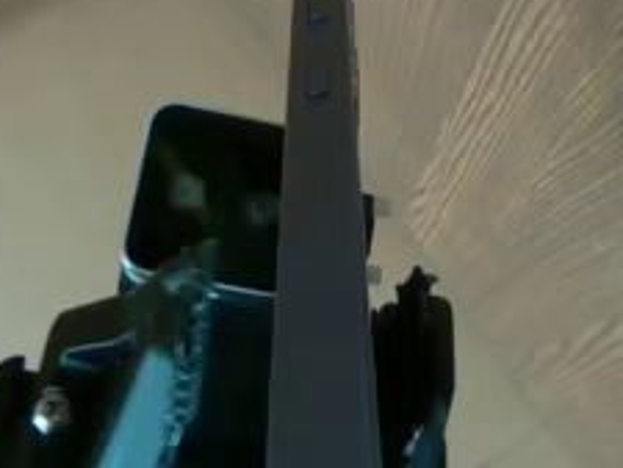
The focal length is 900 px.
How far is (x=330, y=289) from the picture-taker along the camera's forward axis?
8.3 cm

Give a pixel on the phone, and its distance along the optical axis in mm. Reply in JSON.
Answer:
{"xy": [197, 192], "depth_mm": 212}

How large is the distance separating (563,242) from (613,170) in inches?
4.58

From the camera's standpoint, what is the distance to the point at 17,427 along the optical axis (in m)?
0.188

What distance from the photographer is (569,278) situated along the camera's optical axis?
564 mm

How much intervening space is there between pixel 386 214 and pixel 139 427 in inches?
30.16

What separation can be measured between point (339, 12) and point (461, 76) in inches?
16.59

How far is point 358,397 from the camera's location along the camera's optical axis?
74 mm

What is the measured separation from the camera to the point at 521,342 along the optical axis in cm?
74.4

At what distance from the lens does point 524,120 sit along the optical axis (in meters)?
0.488

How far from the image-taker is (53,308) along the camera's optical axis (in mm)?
851

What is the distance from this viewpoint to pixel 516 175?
54.1 cm

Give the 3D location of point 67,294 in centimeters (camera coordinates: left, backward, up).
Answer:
(22.7, -85.5, -5.7)

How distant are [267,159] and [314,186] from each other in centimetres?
12.1

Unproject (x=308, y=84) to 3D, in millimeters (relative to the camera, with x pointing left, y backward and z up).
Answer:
(0, -110, 18)
